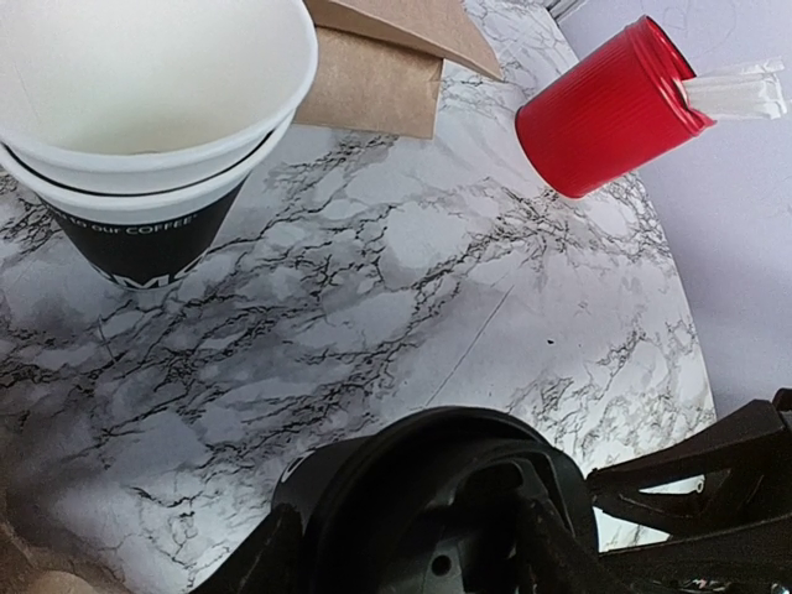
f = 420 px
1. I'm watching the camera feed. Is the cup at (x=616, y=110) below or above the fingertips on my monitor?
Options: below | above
above
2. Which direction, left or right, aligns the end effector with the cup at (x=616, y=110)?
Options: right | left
right
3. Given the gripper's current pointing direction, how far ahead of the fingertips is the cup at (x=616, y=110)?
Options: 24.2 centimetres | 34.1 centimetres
24.2 centimetres
